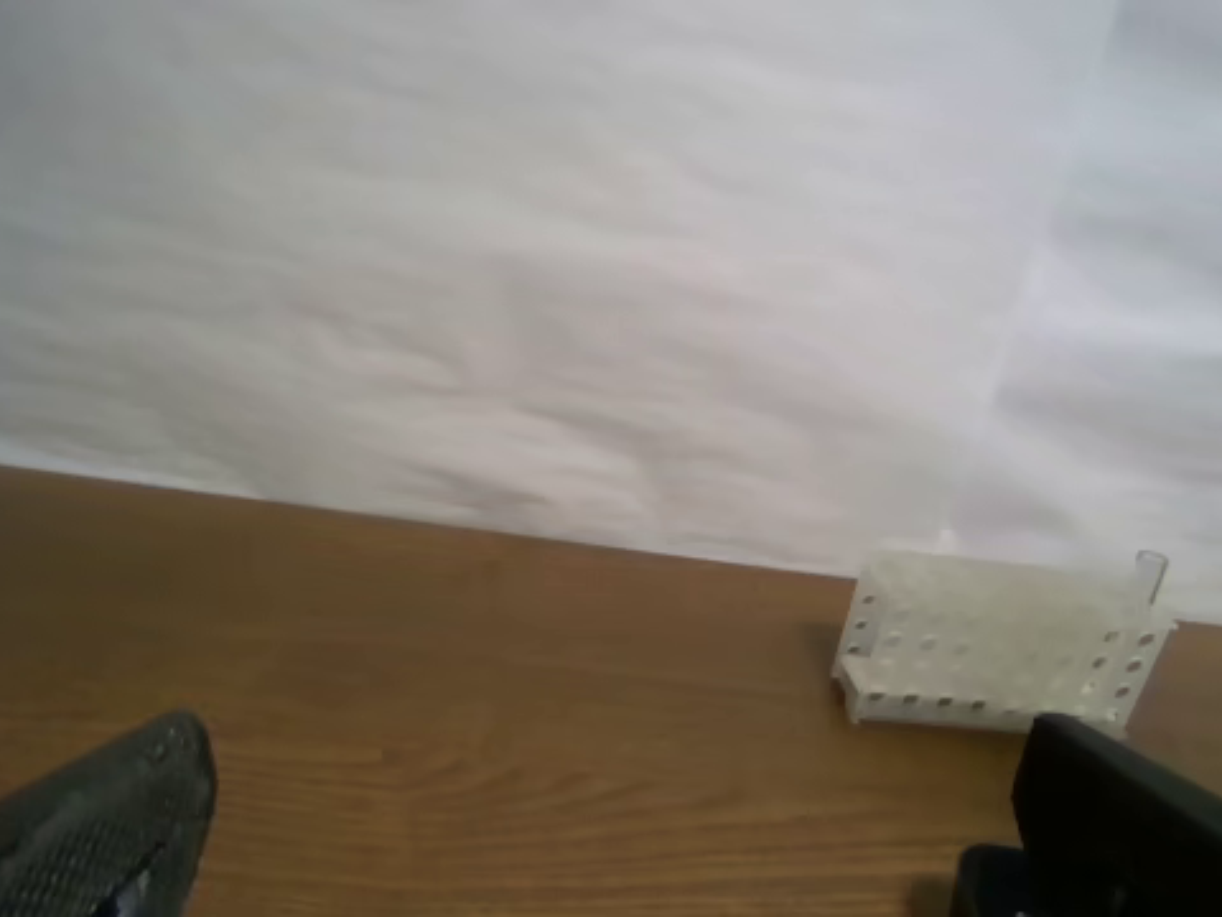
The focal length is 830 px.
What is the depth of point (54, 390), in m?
0.635
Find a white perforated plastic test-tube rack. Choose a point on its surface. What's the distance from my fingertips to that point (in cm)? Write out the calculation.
Where the fingertips would meet: at (612, 764), depth ≈ 9.7 cm
White perforated plastic test-tube rack: at (986, 640), depth ≈ 49.4 cm
Forward = object depth − fingertip depth = 49.4 − 9.7 = 39.7 cm
Right of the fingertips ≈ 22.5 cm
Down from the fingertips ≈ 7.3 cm
Total distance = √(forward² + right² + down²) = √(39.7² + 22.5² + 7.3²) = 46.2 cm
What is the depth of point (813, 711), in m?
0.510
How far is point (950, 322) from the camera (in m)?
0.601
